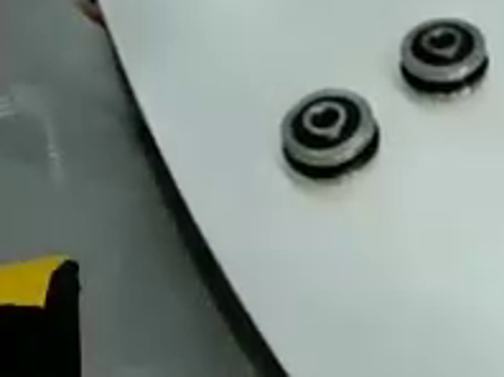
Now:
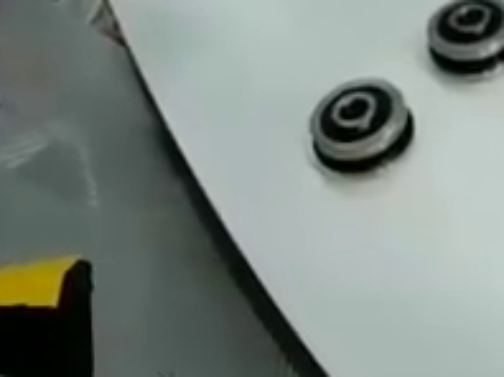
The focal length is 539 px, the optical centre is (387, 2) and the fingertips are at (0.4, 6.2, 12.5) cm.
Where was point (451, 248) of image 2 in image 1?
[409, 259]
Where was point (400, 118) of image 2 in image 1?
[368, 130]
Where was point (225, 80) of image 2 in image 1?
[201, 71]
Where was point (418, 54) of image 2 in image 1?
[390, 71]
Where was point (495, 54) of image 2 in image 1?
[463, 78]
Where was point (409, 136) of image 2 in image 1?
[375, 147]
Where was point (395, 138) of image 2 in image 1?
[362, 149]
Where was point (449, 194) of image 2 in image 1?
[414, 209]
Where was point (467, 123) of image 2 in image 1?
[434, 141]
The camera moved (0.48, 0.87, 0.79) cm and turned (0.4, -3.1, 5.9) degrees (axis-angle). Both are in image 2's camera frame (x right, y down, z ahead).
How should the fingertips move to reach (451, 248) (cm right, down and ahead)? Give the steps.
In image 1: (409, 259)
Lens distortion: too large to triangulate
Depth by eye: about 17.8 cm
Right of the camera: about 2.3 cm
Down from the camera: about 8.8 cm
From the fingertips = (right, down, depth) - fingertips = (2.3, 8.8, 17.8) - (0.4, 6.2, 12.5) = (1.9, 2.6, 5.3) cm
Between the fingers? no
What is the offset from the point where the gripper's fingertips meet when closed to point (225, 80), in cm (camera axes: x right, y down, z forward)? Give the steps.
In image 1: (201, 71)
Lens distortion: too large to triangulate
Depth by eye: about 28.8 cm
Right of the camera: about -9.0 cm
Down from the camera: about 4.3 cm
From the fingertips = (right, down, depth) - fingertips = (-9.0, 4.3, 28.8) - (0.4, 6.2, 12.5) = (-9.4, -1.9, 16.3) cm
Between the fingers? no
